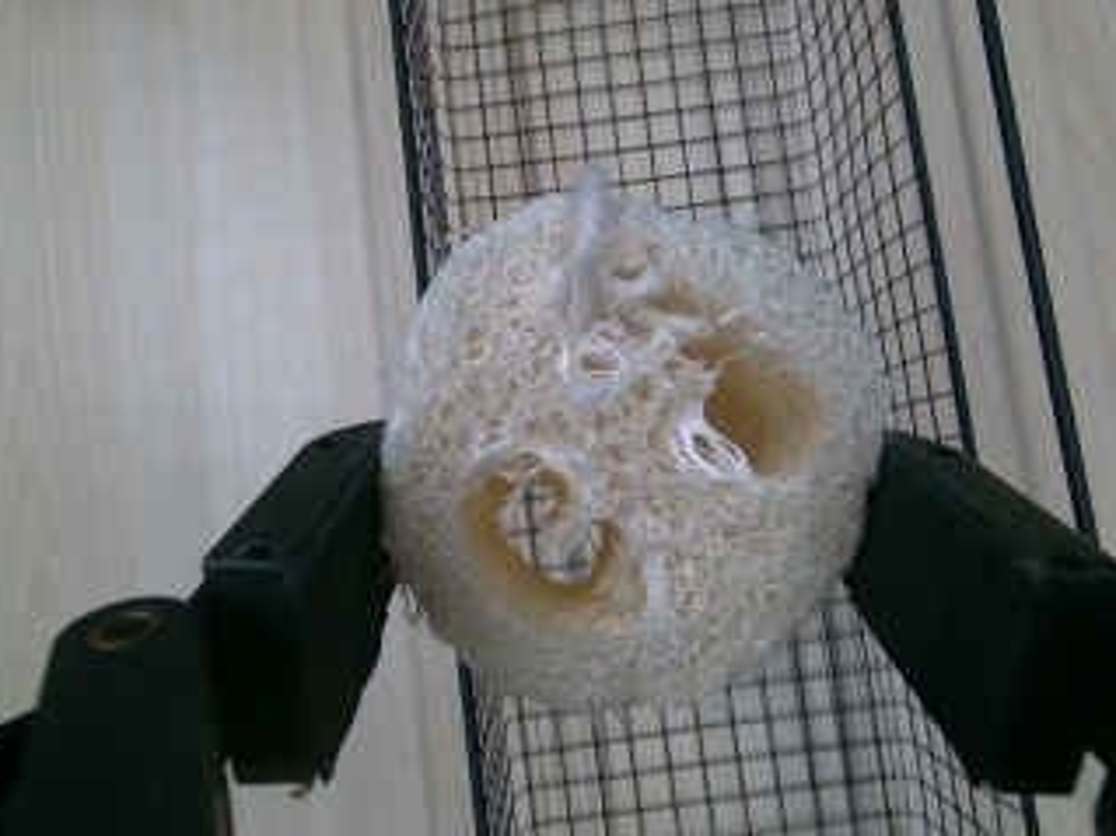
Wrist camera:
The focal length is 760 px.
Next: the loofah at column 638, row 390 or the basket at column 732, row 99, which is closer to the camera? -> the loofah
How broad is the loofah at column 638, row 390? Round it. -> 0.06m
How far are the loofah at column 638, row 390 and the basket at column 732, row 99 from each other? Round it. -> 0.26m
